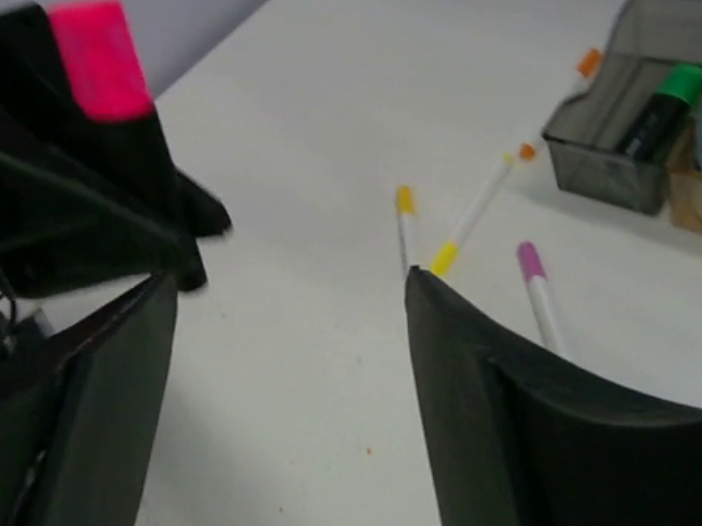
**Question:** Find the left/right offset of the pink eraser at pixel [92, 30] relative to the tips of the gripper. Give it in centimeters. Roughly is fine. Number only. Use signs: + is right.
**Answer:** -6

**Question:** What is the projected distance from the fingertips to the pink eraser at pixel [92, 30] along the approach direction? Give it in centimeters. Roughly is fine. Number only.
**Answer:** 7

